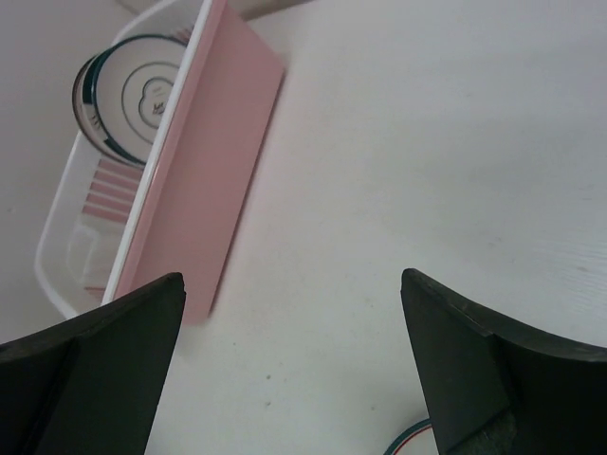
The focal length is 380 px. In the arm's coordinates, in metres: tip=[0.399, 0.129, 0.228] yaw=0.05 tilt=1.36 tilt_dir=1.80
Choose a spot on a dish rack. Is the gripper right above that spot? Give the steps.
Dish rack: at (177, 231)
Going straight down, the gripper lands at: (459, 334)
Offset right in the image ≈ -0.263 m
Offset up in the image ≈ 0.130 m
Image right, in the arm's axes = (cos(yaw), sin(yaw)) = (cos(0.05), sin(0.05)) = (0.999, 0.050)
Image up, in the arm's axes = (-sin(yaw), cos(yaw)) = (-0.050, 0.999)
Move = offset right × image right + offset up × image up = -0.263 × (0.999, 0.050) + 0.130 × (-0.050, 0.999) = (-0.269, 0.117) m
New position = tip + move = (0.399, 0.129) + (-0.269, 0.117) = (0.130, 0.246) m
Length of the move = √((-0.269)² + 0.117²) = 0.293 m
Lined up (within 0.02 m)? 0.293 ≥ 0.02, so no
